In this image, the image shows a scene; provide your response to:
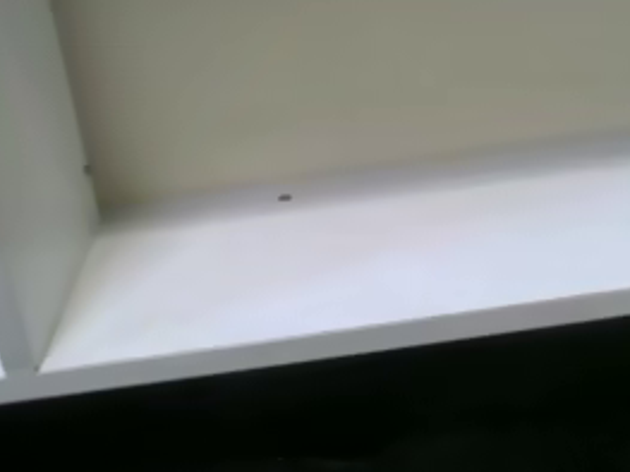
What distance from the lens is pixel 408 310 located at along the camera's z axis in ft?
1.050

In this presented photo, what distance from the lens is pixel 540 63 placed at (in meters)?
0.475

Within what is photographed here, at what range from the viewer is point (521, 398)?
1.317 feet

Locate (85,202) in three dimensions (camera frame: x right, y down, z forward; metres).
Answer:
(-0.125, -0.018, 0.427)

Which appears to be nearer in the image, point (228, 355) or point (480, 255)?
point (228, 355)

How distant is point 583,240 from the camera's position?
1.190ft

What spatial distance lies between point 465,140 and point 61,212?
0.246m

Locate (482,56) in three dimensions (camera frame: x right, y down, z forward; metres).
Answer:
(0.097, -0.104, 0.469)

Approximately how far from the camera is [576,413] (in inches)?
15.20

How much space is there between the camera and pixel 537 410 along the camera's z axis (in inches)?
15.35

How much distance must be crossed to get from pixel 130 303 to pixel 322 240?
101mm

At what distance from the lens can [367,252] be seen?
0.378m

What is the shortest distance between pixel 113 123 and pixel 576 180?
26.1 centimetres

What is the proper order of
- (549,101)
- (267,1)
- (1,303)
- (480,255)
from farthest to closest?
(549,101), (267,1), (480,255), (1,303)

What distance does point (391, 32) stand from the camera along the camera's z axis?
1.499ft

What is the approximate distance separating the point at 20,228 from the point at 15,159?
3.1cm

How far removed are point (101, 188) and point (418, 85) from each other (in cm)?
19.7

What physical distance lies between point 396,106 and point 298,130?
0.060 metres

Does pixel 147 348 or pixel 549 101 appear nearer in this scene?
pixel 147 348

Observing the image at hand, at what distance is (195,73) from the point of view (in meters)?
0.452

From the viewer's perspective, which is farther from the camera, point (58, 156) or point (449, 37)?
point (449, 37)

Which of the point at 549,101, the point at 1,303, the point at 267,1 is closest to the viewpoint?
the point at 1,303

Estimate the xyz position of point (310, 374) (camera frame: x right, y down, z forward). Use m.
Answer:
(-0.003, 0.080, 0.447)
